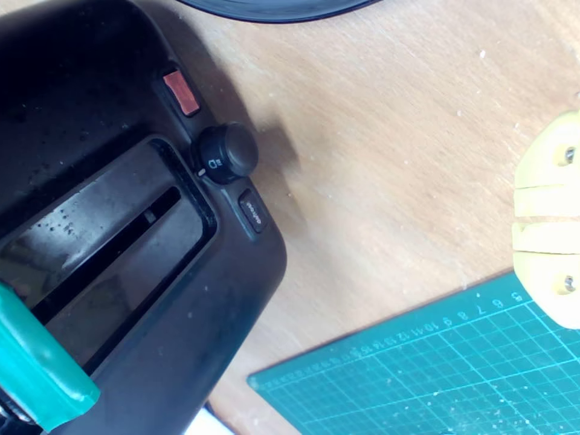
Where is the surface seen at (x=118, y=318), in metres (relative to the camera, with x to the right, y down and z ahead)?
(-0.085, 0.050, 0.217)

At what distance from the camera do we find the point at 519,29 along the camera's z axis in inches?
9.22

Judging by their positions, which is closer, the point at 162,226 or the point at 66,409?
the point at 66,409

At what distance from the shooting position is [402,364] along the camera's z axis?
409 millimetres

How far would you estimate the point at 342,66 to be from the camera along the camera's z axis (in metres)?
0.282

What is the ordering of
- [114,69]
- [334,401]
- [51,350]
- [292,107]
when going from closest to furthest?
[51,350]
[114,69]
[292,107]
[334,401]

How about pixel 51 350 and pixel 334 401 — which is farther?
pixel 334 401

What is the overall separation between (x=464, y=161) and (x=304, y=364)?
0.287m

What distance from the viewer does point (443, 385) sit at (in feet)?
1.313

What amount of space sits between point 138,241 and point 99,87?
0.084 metres

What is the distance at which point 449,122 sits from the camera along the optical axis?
0.274 meters

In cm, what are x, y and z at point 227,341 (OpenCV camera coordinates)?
(-3.9, 7.8, 27.6)

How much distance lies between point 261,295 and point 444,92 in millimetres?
172

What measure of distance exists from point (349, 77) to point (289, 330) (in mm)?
269

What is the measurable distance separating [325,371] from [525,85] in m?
0.330

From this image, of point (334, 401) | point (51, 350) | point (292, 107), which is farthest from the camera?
point (334, 401)

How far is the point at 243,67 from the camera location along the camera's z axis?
311 millimetres

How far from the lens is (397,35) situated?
0.259m

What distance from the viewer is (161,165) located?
256 millimetres

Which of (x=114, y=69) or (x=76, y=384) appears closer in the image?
(x=76, y=384)

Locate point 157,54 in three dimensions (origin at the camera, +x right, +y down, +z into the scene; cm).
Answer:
(-8.0, -9.9, 27.1)

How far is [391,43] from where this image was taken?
0.864ft

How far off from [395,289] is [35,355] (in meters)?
0.273
